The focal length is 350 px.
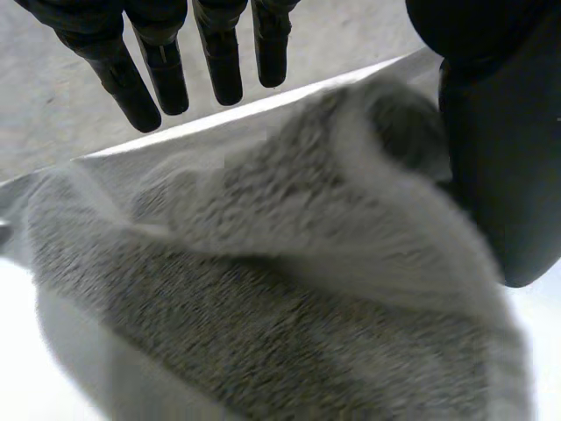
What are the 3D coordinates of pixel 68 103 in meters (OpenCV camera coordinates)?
(-0.359, -0.187, 0.576)

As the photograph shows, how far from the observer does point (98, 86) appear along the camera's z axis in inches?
23.24

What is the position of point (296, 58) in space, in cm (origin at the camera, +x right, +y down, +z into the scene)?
(3.3, -33.9, 74.9)

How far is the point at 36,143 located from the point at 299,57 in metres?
0.534

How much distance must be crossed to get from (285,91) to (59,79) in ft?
1.394

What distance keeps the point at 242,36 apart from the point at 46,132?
400mm

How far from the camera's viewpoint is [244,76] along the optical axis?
2.314 ft

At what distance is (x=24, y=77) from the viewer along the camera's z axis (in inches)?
21.24

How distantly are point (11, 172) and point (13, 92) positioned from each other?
0.128m

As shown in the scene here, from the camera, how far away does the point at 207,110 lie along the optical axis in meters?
0.689

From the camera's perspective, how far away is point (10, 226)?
0.835 ft

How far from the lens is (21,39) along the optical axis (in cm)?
52.5

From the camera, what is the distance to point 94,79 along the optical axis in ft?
1.915

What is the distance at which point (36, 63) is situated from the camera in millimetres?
541

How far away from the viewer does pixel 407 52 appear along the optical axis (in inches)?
34.95

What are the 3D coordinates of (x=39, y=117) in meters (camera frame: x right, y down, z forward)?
(-0.399, -0.159, 0.563)

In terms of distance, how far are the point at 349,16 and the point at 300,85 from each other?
19.9 centimetres
